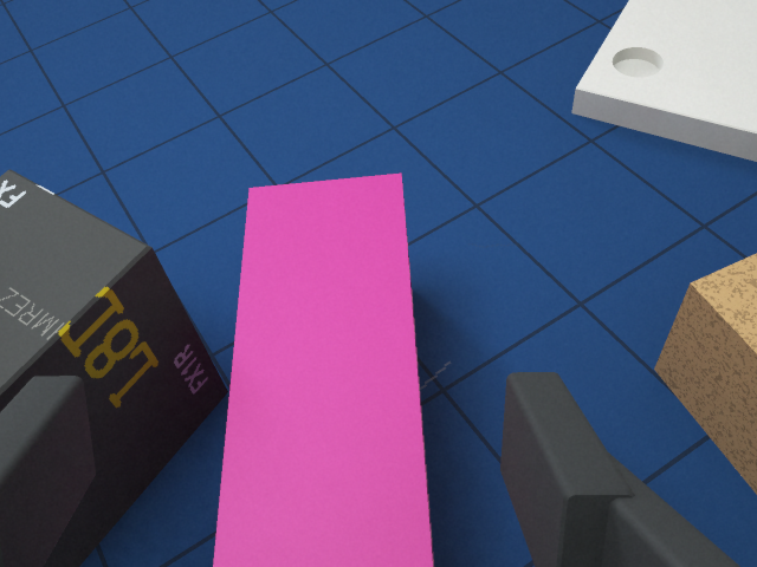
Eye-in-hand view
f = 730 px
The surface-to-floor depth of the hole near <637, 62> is 0.6 centimeters.
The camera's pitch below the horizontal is 53 degrees.
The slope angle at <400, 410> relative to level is 0 degrees.
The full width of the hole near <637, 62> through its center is 1.9 centimeters.
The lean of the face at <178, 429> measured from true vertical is 0 degrees.
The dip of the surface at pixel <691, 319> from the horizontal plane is 90 degrees.
